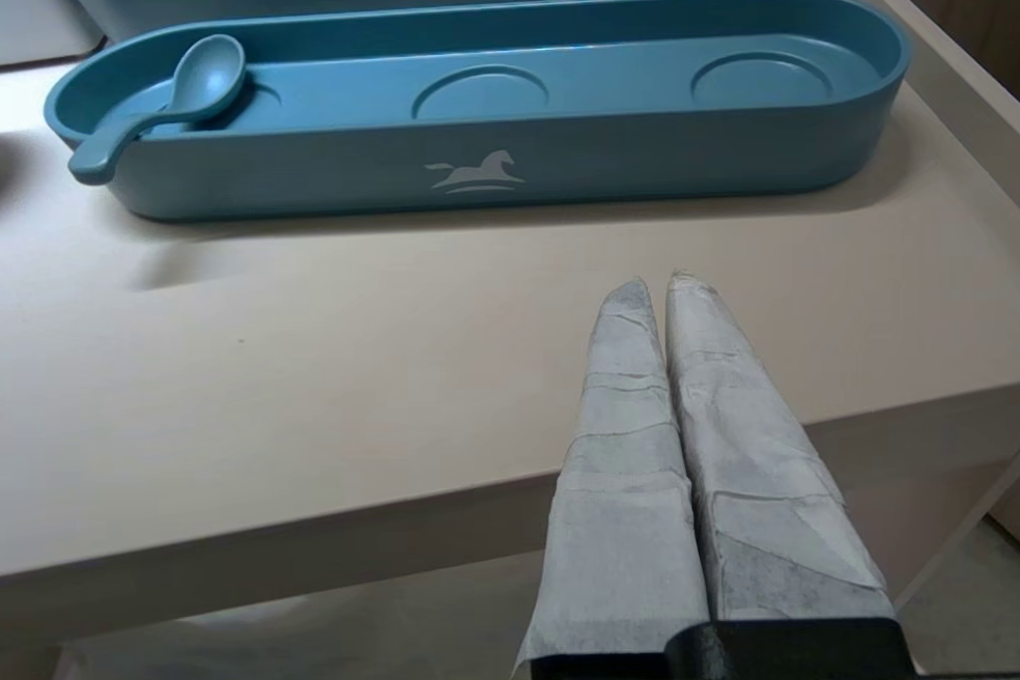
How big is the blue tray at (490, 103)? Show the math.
Physical span ≈ 38.3 cm
Opposite edges: (50, 125), (899, 84)
Apparent span = √((899 − 50)² + (125 − 84)²) = 850 px
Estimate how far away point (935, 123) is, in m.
0.35
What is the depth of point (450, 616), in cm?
57.1
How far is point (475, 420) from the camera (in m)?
0.25
